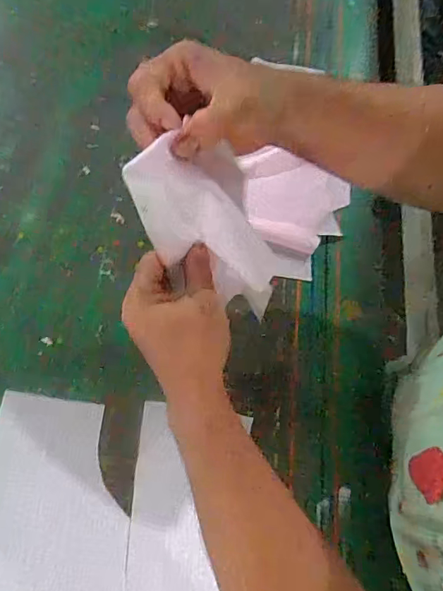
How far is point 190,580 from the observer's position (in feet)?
1.483

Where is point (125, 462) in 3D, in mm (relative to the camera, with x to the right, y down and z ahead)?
(-102, 174, 482)

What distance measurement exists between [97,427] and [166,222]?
0.238m

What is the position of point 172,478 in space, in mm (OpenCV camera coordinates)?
(-53, 187, 481)

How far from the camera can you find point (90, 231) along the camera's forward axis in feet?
1.824

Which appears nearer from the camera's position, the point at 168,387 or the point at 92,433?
the point at 168,387

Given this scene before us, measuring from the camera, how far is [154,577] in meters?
0.446

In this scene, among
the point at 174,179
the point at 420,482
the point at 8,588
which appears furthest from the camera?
the point at 8,588

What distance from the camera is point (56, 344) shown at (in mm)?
503

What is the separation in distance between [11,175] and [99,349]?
0.825ft

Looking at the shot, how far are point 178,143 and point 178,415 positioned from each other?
212 mm

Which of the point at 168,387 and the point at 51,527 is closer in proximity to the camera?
the point at 168,387

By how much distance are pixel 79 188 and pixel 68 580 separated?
1.412 feet

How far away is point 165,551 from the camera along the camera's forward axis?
1.499 ft

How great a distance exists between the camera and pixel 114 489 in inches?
18.45

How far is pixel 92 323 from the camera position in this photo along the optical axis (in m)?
0.523

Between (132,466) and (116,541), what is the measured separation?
0.232 ft

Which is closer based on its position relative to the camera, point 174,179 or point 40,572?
point 174,179

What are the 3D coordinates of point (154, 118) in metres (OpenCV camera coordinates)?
(-0.050, -0.128, 0.336)

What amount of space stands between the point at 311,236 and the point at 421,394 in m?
0.231

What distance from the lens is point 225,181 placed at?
1.268 ft

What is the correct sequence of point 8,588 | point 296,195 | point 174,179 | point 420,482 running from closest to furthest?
1. point 174,179
2. point 420,482
3. point 8,588
4. point 296,195

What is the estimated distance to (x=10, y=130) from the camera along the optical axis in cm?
58.6
